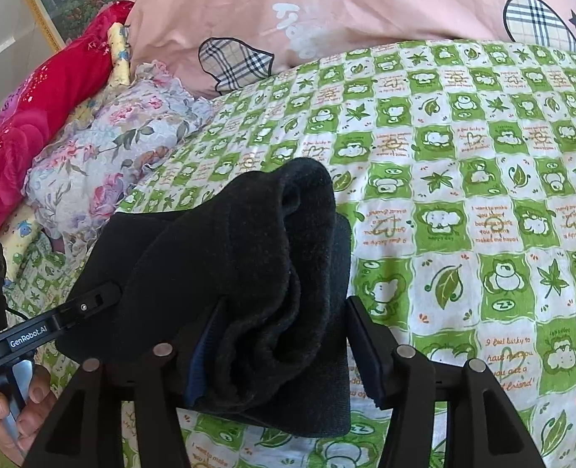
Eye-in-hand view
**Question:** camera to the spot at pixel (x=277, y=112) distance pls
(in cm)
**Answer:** Approx. 32.2 centimetres

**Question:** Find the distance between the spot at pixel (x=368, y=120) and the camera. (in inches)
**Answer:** Approx. 9.6 inches

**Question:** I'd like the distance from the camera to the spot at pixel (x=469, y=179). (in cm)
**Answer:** Approx. 16.7 centimetres

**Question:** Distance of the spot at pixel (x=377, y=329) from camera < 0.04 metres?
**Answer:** No

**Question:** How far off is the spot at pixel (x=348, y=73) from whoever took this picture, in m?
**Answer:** Approx. 0.291 metres

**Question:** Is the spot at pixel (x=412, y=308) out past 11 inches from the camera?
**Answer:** No

